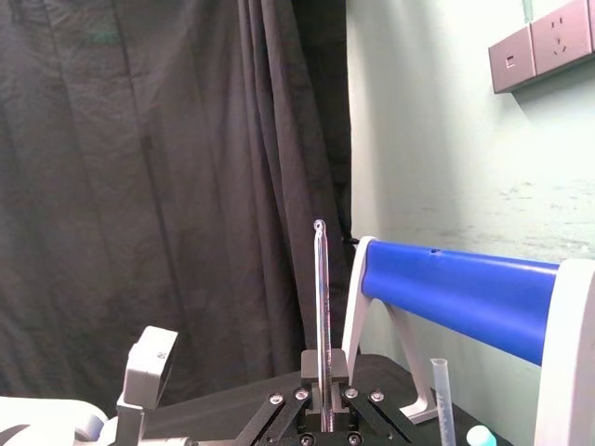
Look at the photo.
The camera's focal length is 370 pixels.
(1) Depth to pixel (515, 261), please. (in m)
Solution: 0.277m
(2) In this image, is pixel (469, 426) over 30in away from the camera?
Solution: No
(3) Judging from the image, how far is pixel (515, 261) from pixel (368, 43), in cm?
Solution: 102.8cm
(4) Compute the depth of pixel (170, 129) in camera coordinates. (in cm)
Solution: 111.7cm
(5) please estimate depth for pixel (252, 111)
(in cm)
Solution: 100.9cm
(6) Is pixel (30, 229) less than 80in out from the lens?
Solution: Yes
